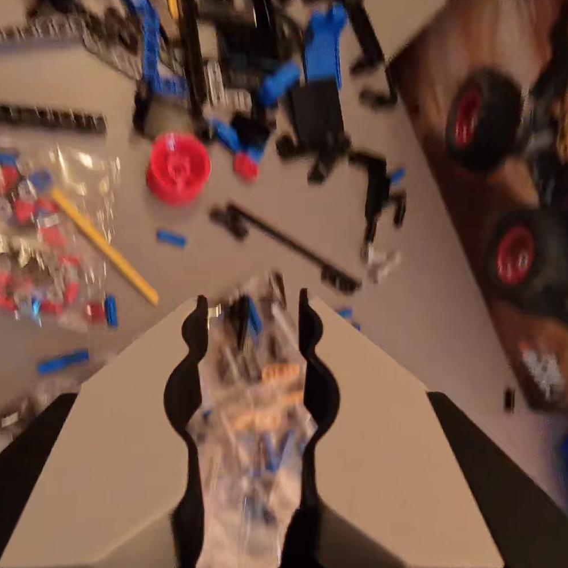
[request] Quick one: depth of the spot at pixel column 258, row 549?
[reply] around 23.8 centimeters
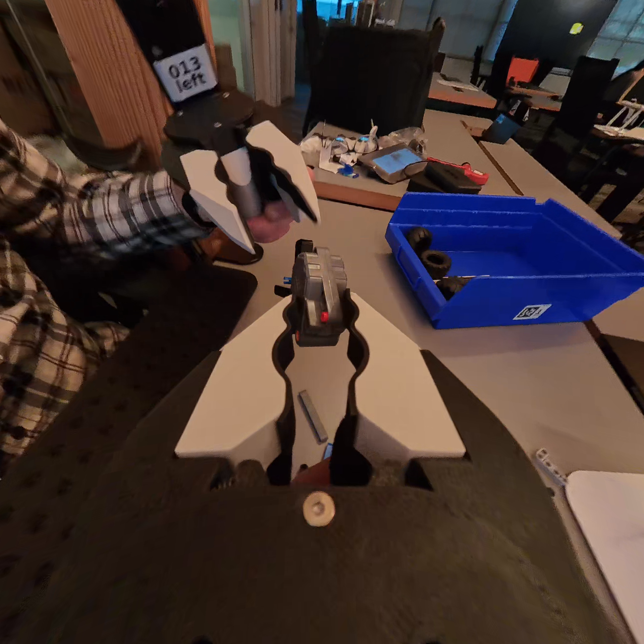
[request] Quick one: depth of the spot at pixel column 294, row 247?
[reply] around 47.0 centimeters
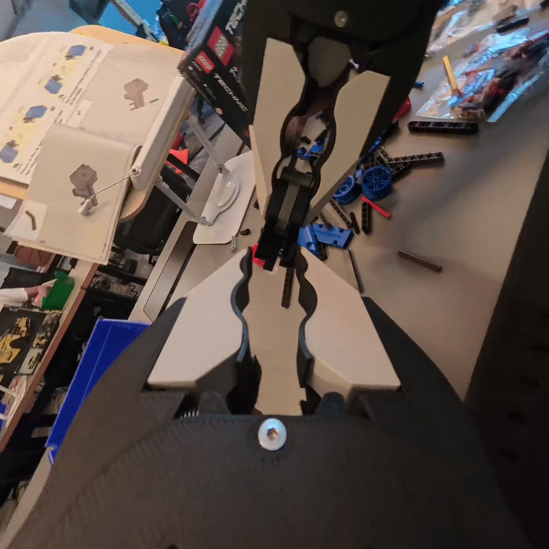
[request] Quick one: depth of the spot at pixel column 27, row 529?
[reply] around 4.0 centimeters
